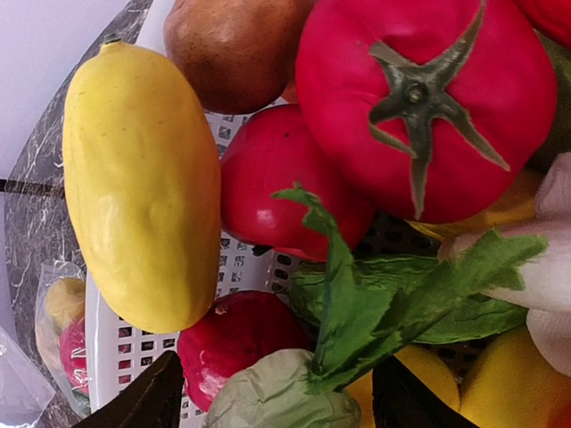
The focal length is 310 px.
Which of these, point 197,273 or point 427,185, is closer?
point 427,185

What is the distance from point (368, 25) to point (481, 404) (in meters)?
0.140

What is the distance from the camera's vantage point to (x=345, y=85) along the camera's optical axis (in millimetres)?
71

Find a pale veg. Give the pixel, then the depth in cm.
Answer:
[259,406], 7.3 cm

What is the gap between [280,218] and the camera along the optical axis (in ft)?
0.367

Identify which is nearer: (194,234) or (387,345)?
(387,345)

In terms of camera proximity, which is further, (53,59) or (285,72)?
(53,59)

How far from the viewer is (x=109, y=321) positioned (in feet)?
0.438

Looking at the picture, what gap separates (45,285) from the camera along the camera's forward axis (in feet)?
0.877

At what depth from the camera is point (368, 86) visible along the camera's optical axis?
6.8 cm

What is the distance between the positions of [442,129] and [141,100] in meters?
0.078

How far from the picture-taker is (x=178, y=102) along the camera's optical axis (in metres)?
0.086

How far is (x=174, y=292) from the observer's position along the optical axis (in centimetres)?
9.8

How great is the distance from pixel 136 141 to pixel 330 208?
2.76 inches

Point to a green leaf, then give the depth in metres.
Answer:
(358,303), 0.076 metres

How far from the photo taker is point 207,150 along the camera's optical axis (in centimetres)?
10.1

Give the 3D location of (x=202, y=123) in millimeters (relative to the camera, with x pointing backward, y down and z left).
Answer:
(-100, -31, 26)

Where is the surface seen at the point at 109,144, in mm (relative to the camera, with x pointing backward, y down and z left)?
(-72, -19, 45)
